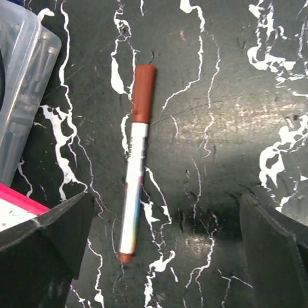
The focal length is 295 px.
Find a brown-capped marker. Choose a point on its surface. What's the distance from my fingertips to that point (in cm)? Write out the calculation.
Where the fingertips would meet: pixel (164, 200), depth ≈ 14.9 cm
Brown-capped marker: pixel (135, 166), depth ≈ 21.1 cm
Forward = object depth - fingertip depth = 21.1 - 14.9 = 6.2 cm
Right of the fingertips ≈ -2.4 cm
Down from the fingertips ≈ -1.7 cm
Total distance = √(forward² + right² + down²) = √(6.2² + (-2.4)² + (-1.7)²) = 6.9 cm
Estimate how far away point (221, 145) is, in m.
0.203
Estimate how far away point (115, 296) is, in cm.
22.3
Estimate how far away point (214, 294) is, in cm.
20.9
